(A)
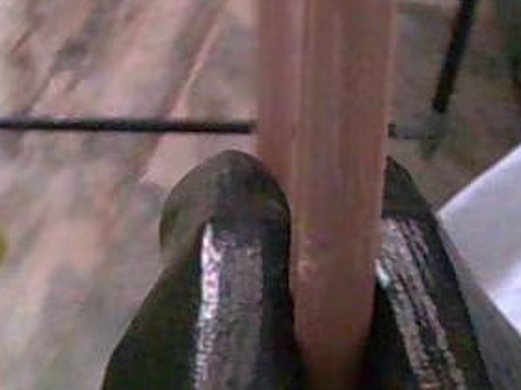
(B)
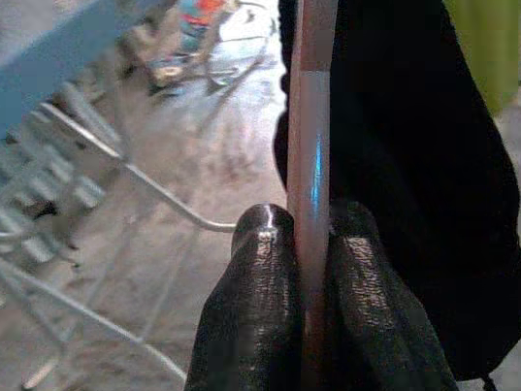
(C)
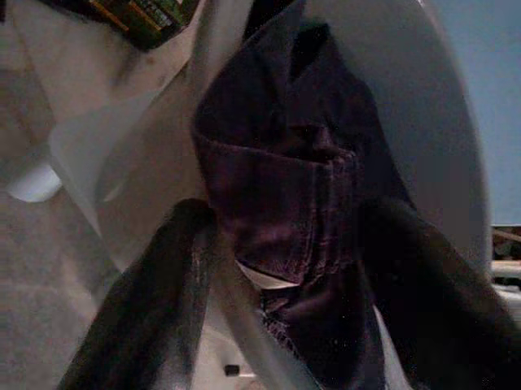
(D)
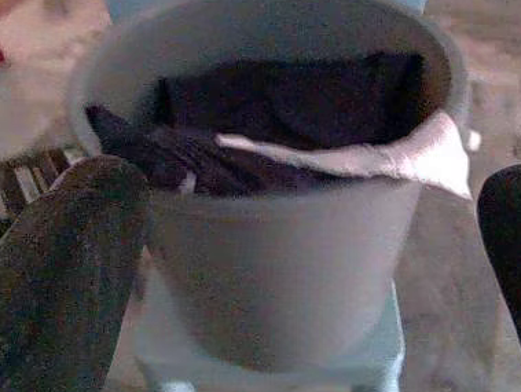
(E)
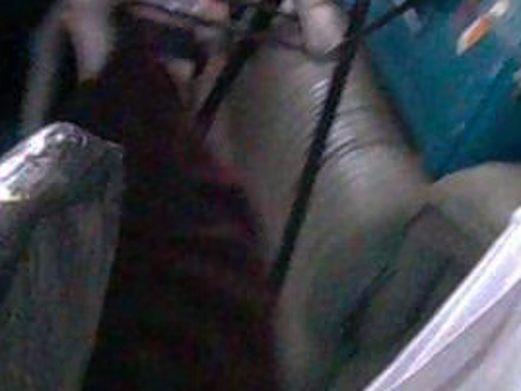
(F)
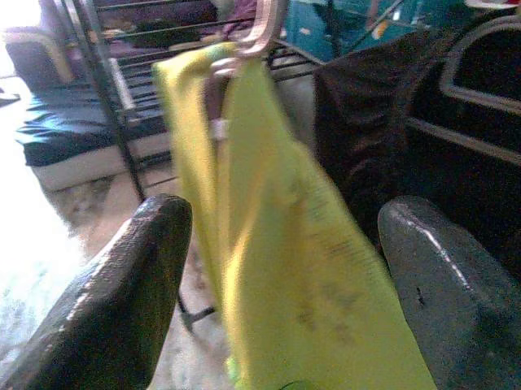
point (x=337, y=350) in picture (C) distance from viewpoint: 9.8cm
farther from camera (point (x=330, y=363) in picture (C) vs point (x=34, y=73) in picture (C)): point (x=34, y=73) in picture (C)
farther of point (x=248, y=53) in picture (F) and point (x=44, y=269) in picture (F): point (x=44, y=269) in picture (F)
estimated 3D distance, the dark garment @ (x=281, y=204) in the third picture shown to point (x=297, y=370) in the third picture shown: 6.2cm
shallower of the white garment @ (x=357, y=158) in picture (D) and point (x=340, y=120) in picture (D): the white garment @ (x=357, y=158) in picture (D)
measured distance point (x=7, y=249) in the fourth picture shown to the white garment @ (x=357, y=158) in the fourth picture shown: 26.9cm
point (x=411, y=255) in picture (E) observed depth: 77.7cm
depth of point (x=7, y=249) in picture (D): 7.3cm
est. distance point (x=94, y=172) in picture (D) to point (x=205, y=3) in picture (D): 50.1cm
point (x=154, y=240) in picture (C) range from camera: 7.4cm
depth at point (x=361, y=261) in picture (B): 6.5cm
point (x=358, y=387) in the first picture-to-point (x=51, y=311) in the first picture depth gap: 72.5cm
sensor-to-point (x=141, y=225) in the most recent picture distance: 7.5cm
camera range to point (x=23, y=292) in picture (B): 72.2cm
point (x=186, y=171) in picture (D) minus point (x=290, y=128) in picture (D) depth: -14.0cm
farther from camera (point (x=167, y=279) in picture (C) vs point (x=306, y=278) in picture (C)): point (x=306, y=278) in picture (C)
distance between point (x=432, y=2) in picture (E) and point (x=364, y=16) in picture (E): 13.6cm
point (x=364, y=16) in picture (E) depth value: 81.4cm
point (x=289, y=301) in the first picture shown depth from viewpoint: 6.5cm
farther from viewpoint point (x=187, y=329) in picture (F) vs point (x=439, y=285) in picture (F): point (x=187, y=329) in picture (F)
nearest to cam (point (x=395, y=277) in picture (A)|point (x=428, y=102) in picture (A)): point (x=395, y=277) in picture (A)
